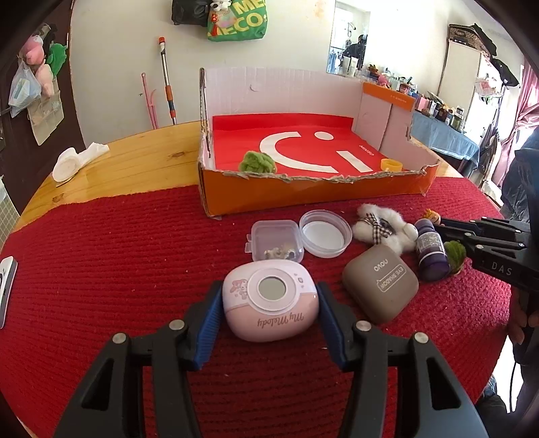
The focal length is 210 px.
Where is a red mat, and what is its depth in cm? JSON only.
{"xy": [118, 270], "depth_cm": 12.9}
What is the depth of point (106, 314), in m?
0.10
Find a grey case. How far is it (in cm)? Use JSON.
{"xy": [381, 286], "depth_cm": 11.1}
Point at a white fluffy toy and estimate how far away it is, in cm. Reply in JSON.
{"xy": [381, 227], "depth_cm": 14.9}
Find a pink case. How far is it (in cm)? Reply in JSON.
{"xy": [270, 305], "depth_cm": 9.5}
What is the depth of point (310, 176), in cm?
22.0
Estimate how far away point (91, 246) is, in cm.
14.1
